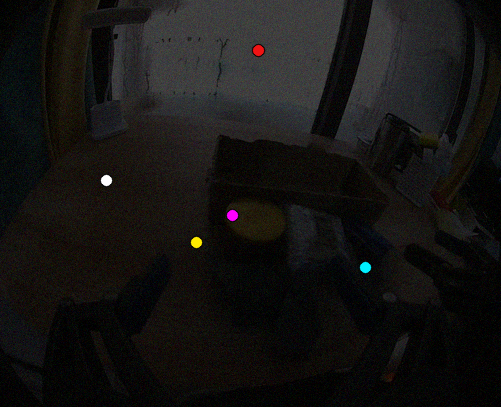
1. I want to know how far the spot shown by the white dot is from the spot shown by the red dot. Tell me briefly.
52.8 centimeters or so.
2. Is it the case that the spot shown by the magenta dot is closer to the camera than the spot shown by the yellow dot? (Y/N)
Y
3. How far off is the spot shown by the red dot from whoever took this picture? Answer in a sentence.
The camera is 44.8 centimeters from the spot shown by the red dot.
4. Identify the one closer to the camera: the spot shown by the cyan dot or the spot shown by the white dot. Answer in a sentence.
It's the spot shown by the cyan dot.
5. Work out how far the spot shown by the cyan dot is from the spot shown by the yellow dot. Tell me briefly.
About 21.0 centimeters, straight-line.
